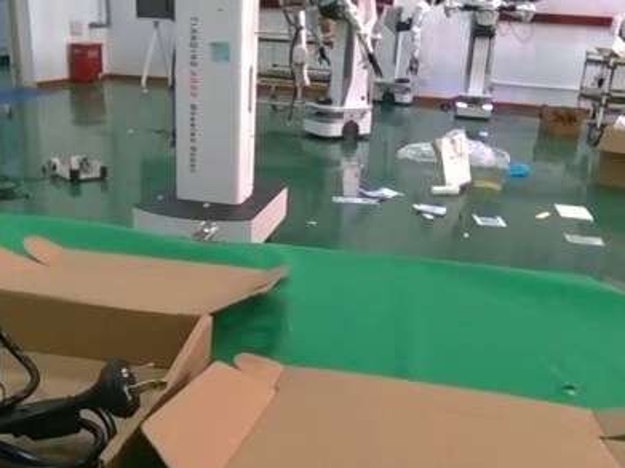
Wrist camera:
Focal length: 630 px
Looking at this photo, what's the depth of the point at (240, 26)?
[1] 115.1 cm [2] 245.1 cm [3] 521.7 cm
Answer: [2]
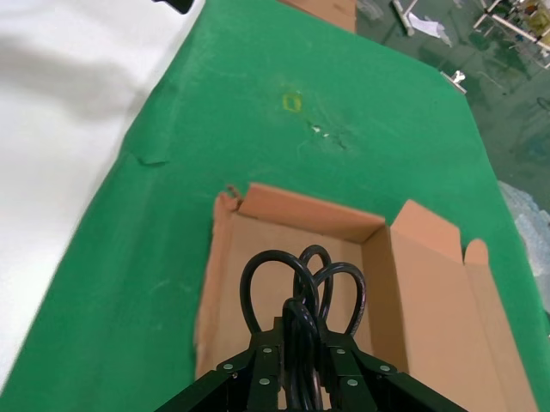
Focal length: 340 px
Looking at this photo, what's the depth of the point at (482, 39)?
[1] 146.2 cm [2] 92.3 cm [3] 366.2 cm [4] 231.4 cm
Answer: [3]
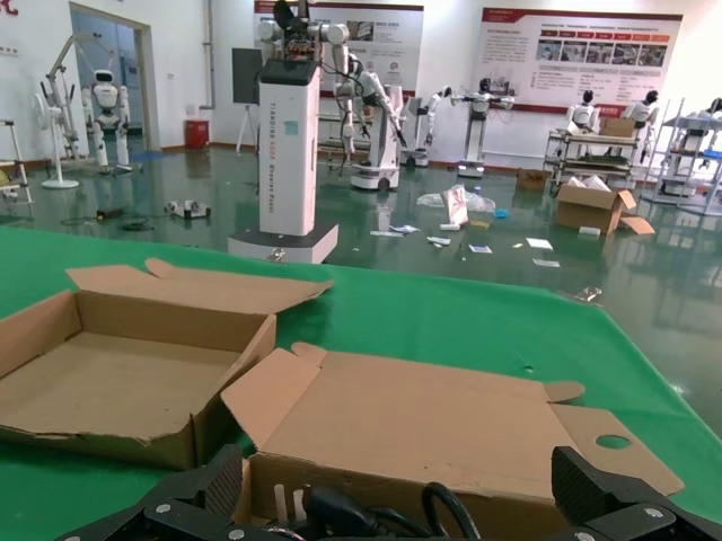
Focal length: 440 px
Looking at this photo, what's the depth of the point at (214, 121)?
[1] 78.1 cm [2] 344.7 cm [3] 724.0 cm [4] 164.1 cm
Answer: [3]
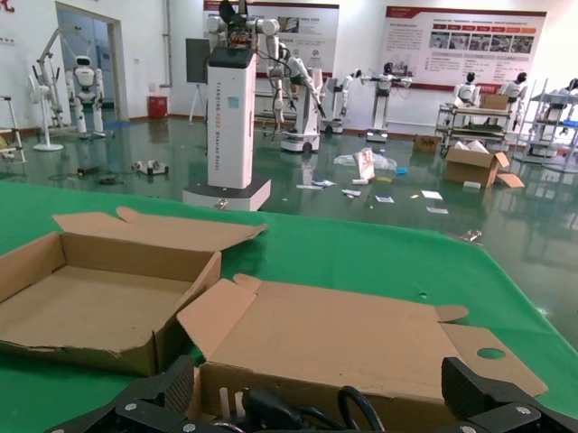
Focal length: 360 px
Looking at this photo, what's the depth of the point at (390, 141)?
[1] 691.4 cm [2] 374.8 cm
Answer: [1]
